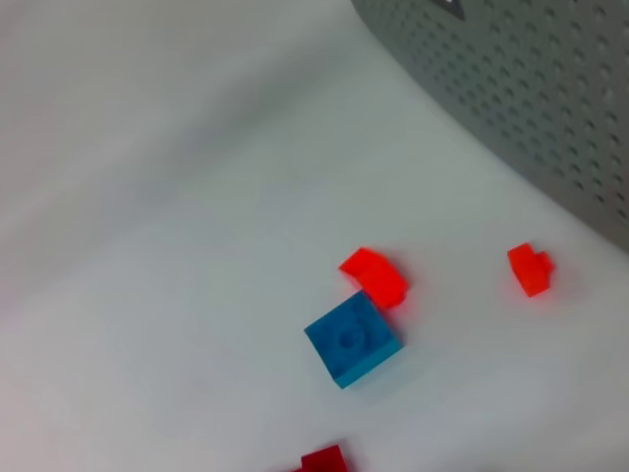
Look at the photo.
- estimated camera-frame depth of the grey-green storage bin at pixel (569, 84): 228 mm
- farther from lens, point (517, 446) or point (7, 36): point (7, 36)
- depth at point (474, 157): 350 mm
